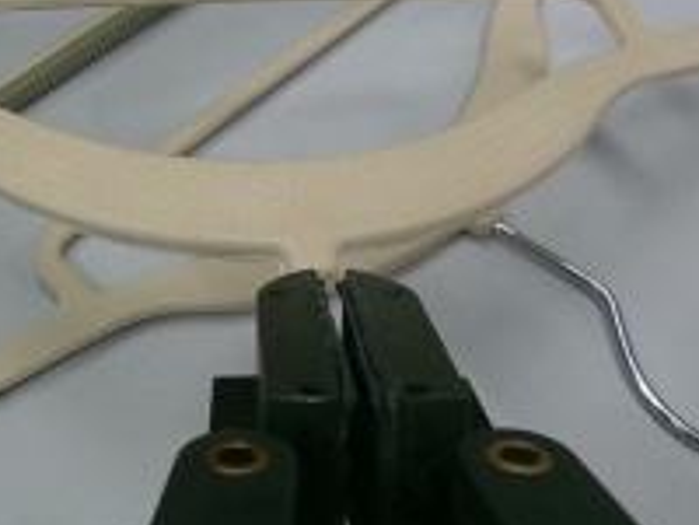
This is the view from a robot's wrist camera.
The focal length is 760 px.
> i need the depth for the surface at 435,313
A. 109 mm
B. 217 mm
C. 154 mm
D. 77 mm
C
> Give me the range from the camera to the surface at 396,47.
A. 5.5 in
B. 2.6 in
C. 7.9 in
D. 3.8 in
C
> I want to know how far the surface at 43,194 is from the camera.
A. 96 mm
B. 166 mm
A
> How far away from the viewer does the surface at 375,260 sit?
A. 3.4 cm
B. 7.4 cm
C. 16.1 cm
C
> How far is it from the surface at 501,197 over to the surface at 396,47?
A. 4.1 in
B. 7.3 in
A
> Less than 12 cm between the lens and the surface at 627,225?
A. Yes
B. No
B
